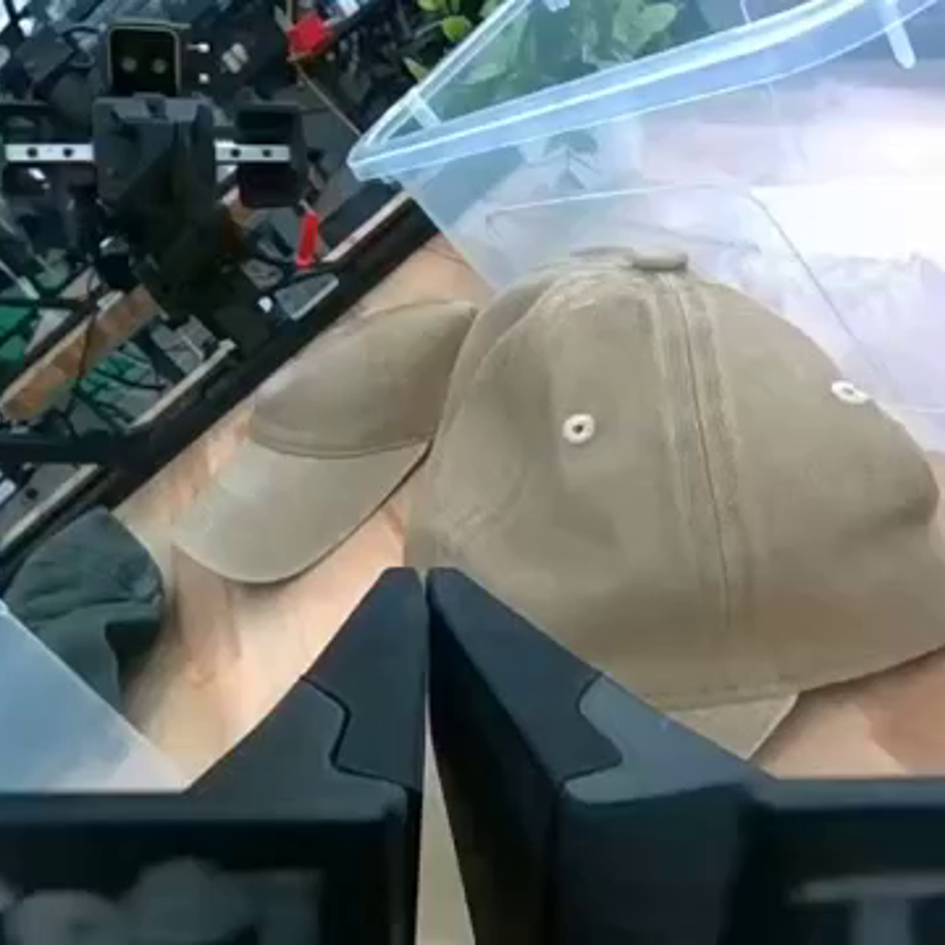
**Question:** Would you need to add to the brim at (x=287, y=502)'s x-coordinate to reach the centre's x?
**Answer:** Yes

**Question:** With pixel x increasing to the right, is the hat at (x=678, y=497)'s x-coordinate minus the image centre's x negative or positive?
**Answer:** Positive

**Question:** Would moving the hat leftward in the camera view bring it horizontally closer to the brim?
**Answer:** Yes

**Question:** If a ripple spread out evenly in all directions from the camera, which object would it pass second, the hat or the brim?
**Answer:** The brim

